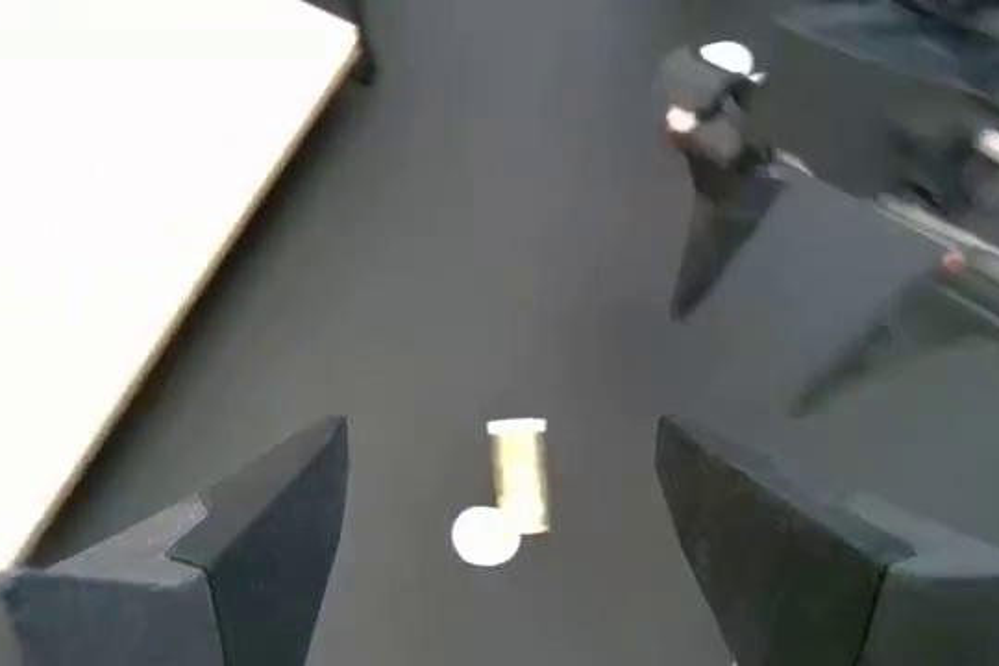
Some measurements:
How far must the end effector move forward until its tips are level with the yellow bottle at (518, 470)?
About 21.2 centimetres, forward only.
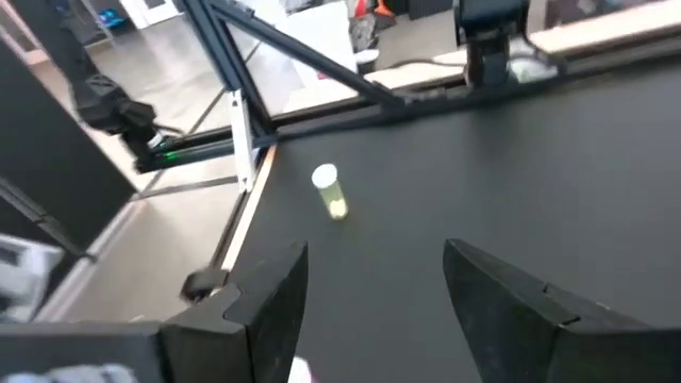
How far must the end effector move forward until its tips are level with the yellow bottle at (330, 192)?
About 25.9 centimetres, forward only.
